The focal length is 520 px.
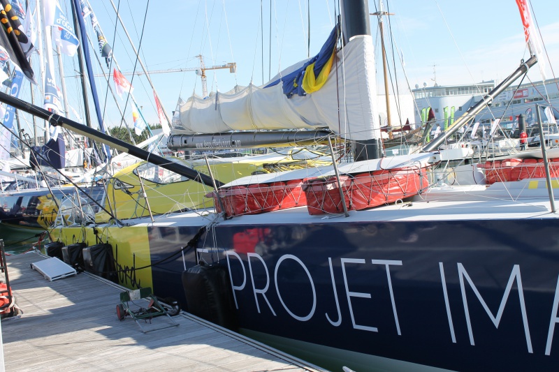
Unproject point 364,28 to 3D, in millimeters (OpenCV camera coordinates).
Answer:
(892, -1653, 5465)

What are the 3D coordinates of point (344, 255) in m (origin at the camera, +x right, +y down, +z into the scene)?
(0.55, 0.58, 4.39)

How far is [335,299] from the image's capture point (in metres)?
4.51

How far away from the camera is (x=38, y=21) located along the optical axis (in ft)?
46.5

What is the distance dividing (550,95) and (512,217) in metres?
33.8

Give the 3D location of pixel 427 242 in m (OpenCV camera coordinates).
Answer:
(1.10, 0.42, 3.86)

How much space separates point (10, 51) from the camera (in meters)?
7.07

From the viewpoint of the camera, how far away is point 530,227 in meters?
3.40

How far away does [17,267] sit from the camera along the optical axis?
34.9ft

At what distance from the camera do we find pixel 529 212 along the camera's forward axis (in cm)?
362

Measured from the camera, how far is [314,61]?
5.92 m

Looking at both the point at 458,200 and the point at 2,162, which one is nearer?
the point at 458,200

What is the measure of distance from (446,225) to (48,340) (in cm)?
420

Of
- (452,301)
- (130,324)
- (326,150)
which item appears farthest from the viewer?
(326,150)

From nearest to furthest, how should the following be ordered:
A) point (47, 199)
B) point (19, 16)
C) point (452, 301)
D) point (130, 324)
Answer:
point (452, 301) < point (130, 324) < point (19, 16) < point (47, 199)

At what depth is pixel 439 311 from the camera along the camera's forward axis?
12.6 feet

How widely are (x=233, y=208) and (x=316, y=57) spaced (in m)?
1.95

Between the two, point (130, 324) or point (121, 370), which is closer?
point (121, 370)

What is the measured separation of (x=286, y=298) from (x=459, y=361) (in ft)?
5.65

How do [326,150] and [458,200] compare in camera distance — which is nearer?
[458,200]

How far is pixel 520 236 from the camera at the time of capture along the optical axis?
344cm

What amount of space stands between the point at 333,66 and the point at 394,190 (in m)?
1.69

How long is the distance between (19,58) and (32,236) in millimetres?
13439
